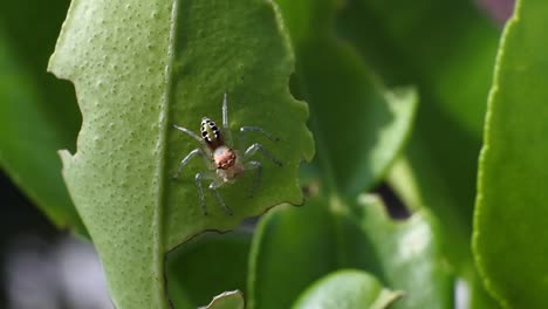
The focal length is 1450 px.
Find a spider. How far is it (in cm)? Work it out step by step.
Position in the image: (224, 157)
Endpoints: (206, 214), (225, 94)
Apparent size = √((225 − 206)² + (214 − 94)²) = 121 px
True size ≈ 1.4 cm
Depth = focal length × true size ÷ apparent size = 1450 × 1.4 ÷ 121 = 16.8 cm
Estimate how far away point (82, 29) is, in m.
0.161
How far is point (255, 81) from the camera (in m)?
0.160
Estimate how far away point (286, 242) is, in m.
0.192
